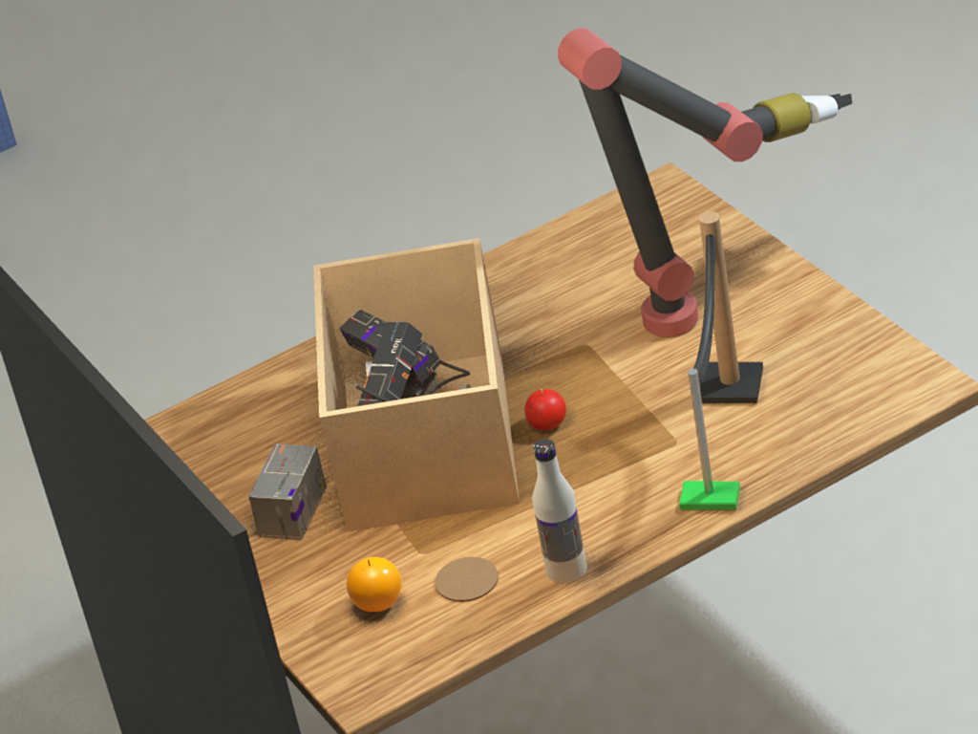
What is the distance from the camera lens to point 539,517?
4190 mm

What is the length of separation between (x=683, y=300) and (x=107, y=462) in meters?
0.988

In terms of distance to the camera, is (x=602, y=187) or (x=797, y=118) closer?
(x=797, y=118)

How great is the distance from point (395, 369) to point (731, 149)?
0.605 m

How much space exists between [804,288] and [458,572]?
80.5 cm

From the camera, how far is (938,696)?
492.3 centimetres

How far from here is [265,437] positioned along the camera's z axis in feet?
15.167

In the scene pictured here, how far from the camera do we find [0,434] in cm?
588.0

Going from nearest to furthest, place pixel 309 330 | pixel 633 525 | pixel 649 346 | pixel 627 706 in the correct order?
1. pixel 633 525
2. pixel 649 346
3. pixel 627 706
4. pixel 309 330

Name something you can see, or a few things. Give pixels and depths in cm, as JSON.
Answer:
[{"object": "bottle", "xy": [557, 518], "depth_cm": 417.7}]

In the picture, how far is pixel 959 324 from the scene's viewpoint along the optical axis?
5.694 meters

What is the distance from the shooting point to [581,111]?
6.483 meters

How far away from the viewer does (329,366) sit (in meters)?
4.468

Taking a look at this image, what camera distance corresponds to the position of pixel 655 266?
4.599 meters

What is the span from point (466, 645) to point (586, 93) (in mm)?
839

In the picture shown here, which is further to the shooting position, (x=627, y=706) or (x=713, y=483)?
(x=627, y=706)

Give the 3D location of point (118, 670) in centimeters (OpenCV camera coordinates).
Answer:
(-59.7, 48.9, 479.3)

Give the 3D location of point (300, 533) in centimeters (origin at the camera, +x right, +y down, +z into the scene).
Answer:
(-28.0, 24.7, 440.6)
